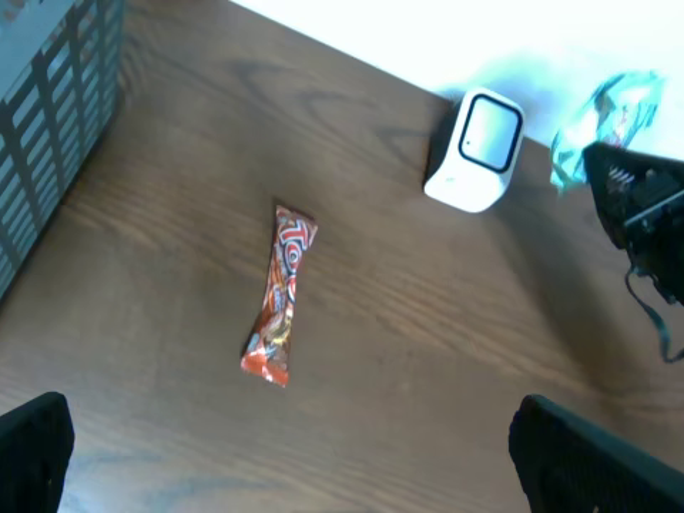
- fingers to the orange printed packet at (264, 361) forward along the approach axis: 29.1cm
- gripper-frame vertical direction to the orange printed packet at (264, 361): down
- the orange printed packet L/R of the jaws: left
